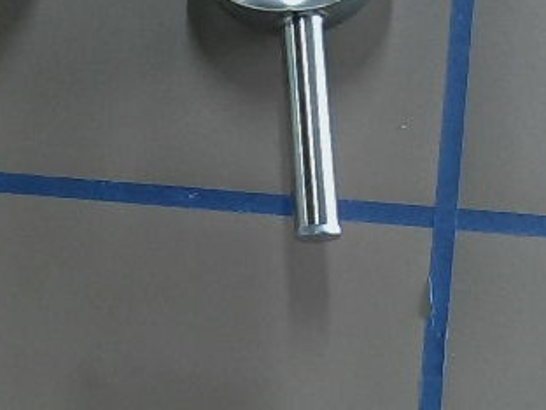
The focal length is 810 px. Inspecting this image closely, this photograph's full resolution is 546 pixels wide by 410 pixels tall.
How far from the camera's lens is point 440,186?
0.377 m

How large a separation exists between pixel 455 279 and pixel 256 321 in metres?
0.093

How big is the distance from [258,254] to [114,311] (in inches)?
2.86

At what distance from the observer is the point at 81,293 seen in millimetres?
378

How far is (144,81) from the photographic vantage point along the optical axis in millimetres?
389

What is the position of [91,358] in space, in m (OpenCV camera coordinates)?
(-0.085, 0.072, 0.374)

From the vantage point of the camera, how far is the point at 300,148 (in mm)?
331

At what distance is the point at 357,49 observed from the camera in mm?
386

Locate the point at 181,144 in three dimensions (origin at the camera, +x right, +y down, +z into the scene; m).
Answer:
(-0.044, -0.029, 0.385)

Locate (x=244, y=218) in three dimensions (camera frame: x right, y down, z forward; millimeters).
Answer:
(-14, 6, 380)

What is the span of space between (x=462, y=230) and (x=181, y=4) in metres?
0.171

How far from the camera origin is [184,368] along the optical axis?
0.372 m

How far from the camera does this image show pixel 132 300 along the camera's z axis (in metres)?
0.377

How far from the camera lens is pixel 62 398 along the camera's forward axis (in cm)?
37.3

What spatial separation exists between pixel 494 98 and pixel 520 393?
134mm

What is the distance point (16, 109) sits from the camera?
1.279 ft

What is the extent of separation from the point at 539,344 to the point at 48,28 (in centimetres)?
27.4

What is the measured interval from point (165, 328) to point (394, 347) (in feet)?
0.348
